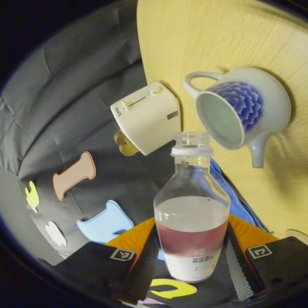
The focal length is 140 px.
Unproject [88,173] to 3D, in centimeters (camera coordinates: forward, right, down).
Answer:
(54.8, -29.5, 9.2)

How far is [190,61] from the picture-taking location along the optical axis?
170 millimetres

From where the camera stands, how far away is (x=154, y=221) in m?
0.13

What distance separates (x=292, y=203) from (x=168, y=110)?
1.176 ft

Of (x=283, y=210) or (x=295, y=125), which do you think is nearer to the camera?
(x=295, y=125)

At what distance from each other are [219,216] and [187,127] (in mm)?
360

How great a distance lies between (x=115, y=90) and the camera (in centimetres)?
45.6

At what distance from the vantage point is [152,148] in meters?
0.44

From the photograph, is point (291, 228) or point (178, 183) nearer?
point (178, 183)

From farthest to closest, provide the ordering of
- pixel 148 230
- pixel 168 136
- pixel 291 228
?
pixel 168 136, pixel 291 228, pixel 148 230

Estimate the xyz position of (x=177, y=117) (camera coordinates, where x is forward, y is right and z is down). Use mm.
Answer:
(357, 59, -114)

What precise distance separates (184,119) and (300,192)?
0.36 meters

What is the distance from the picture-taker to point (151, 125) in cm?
33.6

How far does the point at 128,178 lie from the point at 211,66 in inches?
18.98

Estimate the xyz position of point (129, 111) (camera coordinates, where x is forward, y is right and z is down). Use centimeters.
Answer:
(31.2, -6.3, -11.4)

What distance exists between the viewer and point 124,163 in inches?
21.01

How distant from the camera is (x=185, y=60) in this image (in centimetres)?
17.9

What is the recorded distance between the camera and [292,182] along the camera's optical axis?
12.2 centimetres

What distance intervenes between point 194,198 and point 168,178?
0.42 metres

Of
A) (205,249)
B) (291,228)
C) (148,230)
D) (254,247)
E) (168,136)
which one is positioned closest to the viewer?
(254,247)

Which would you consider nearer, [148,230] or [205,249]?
[205,249]

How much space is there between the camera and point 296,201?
0.12 meters

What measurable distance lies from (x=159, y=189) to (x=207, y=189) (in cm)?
42.3
